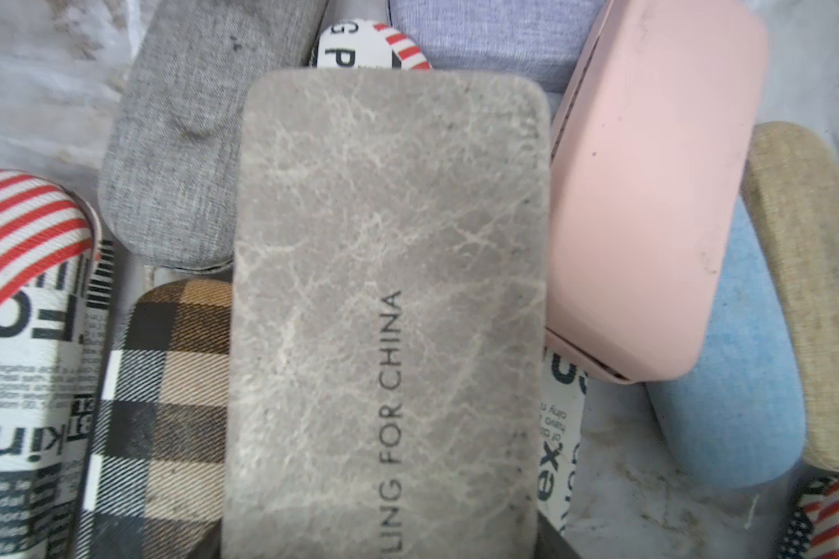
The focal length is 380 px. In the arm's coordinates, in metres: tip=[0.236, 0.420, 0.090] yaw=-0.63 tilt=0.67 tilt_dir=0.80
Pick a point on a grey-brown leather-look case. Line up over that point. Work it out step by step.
Grey-brown leather-look case: at (390, 307)
Going straight down, the gripper lands at: (383, 529)
Offset right in the picture ≈ -0.003 m
Offset up in the picture ≈ 0.046 m
Picture right, in the arm's axes = (cos(yaw), sin(yaw)) = (cos(-0.63), sin(-0.63)) = (0.808, -0.589)
Picture up, in the arm's axes = (-sin(yaw), cos(yaw)) = (0.589, 0.808)
Move = offset right × picture right + offset up × picture up = -0.003 × (0.808, -0.589) + 0.046 × (0.589, 0.808) = (0.025, 0.039) m
Goal = tip + move = (0.236, 0.420) + (0.025, 0.039) = (0.261, 0.459) m
Distance to move = √(0.025² + 0.039²) = 0.046 m
Already lined up (within 0.02 m)? 0.046 ≥ 0.02, so no
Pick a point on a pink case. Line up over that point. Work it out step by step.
Pink case: at (656, 115)
Going straight down, the gripper lands at: (383, 529)
Offset right in the picture ≈ 0.101 m
Offset up in the picture ≈ 0.127 m
Picture right, in the arm's axes = (cos(yaw), sin(yaw)) = (cos(-0.63), sin(-0.63)) = (0.808, -0.589)
Picture up, in the arm's axes = (-sin(yaw), cos(yaw)) = (0.589, 0.808)
Move = offset right × picture right + offset up × picture up = 0.101 × (0.808, -0.589) + 0.127 × (0.589, 0.808) = (0.156, 0.043) m
Goal = tip + move = (0.236, 0.420) + (0.156, 0.043) = (0.392, 0.463) m
Distance to move = √(0.156² + 0.043²) = 0.162 m
Already lined up (within 0.02 m)? 0.162 ≥ 0.02, so no
